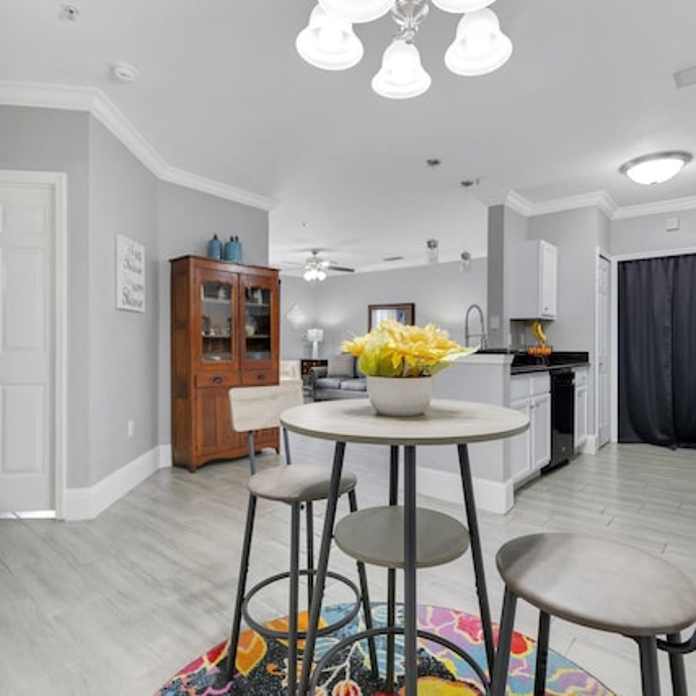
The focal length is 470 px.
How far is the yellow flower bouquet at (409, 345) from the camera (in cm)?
129.3
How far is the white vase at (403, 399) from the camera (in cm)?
130.6
